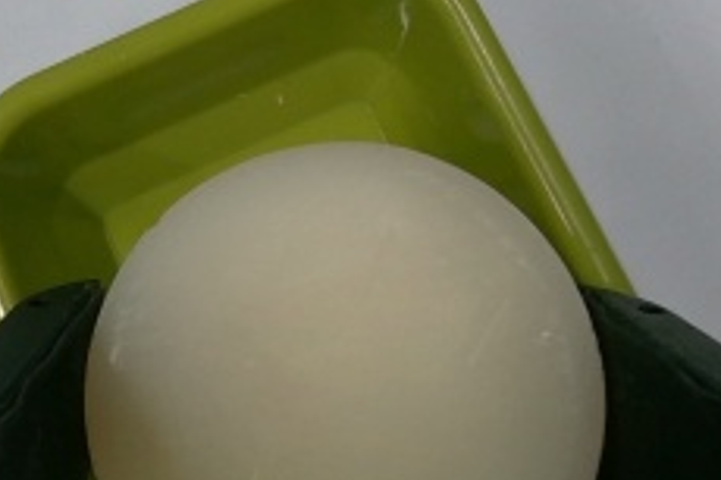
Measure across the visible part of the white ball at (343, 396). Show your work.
Physical size ≈ 5.8 cm
Opposite edges: (89, 396), (600, 396)
Apparent size = 600 - 89 = 511 px
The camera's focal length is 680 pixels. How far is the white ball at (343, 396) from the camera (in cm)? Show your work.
Depth = focal length * physical size / apparent size = 680 * 5.8 / 511 = 7.7 cm
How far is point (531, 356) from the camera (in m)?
0.073
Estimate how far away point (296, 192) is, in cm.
7.4
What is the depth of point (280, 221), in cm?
7.3
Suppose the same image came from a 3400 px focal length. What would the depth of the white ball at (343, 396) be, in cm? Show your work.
Depth = focal length * physical size / apparent size = 3400 * 5.8 / 511 = 38.6 cm
